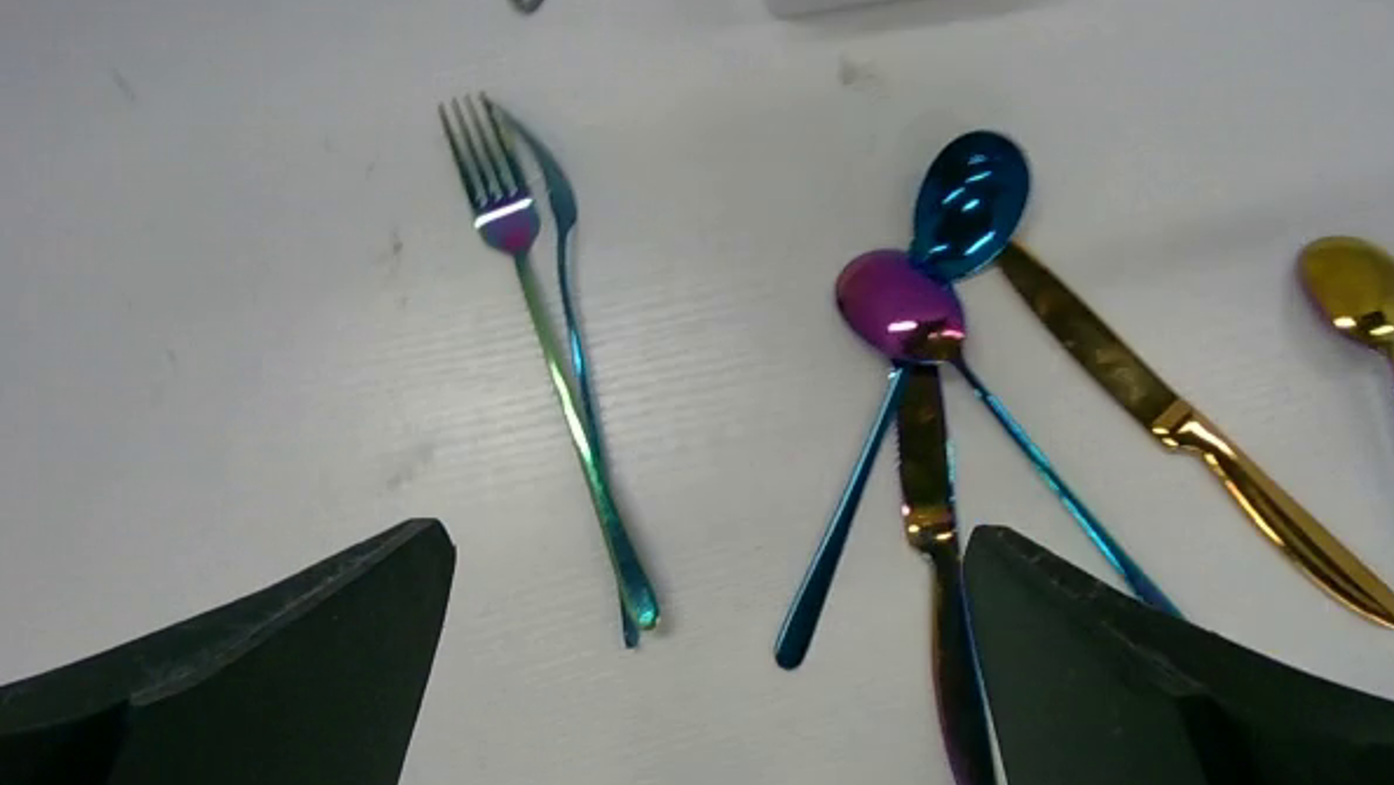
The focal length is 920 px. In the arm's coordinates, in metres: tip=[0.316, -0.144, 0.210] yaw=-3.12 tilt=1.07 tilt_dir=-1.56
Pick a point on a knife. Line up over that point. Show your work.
Knife: pixel (1111, 364)
Spot straight below the gripper: (719, 583)
Gap right in the picture ~ 0.147 m
Gap up in the picture ~ 0.082 m
Picture right, in the arm's axes = (cos(yaw), sin(yaw)) = (cos(-3.12), sin(-3.12)) = (-1.000, -0.022)
Picture up, in the arm's axes = (-sin(yaw), cos(yaw)) = (0.022, -1.000)
Move = gap right * picture right + gap up * picture up = 0.147 * (-1.000, -0.022) + 0.082 * (0.022, -1.000) = (-0.145, -0.085) m
New position = tip + move = (0.316, -0.144) + (-0.145, -0.085) = (0.171, -0.229) m
Length of the move = sqrt((-0.145)**2 + (-0.085)**2) = 0.168 m
Lined up already (within 0.02 m)? 0.168 >= 0.02, so no
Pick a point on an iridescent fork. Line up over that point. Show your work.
Iridescent fork: pixel (493, 172)
Spot straight below the gripper: (719, 583)
Gap right in the picture ~ -0.089 m
Gap up in the picture ~ 0.155 m
Picture right, in the arm's axes = (cos(yaw), sin(yaw)) = (cos(-3.12), sin(-3.12)) = (-1.000, -0.022)
Picture up, in the arm's axes = (-sin(yaw), cos(yaw)) = (0.022, -1.000)
Move = gap right * picture right + gap up * picture up = -0.089 * (-1.000, -0.022) + 0.155 * (0.022, -1.000) = (0.092, -0.153) m
New position = tip + move = (0.316, -0.144) + (0.092, -0.153) = (0.408, -0.297) m
Length of the move = sqrt(0.092**2 + (-0.153)**2) = 0.179 m
Lined up already (within 0.02 m)? 0.179 >= 0.02, so no
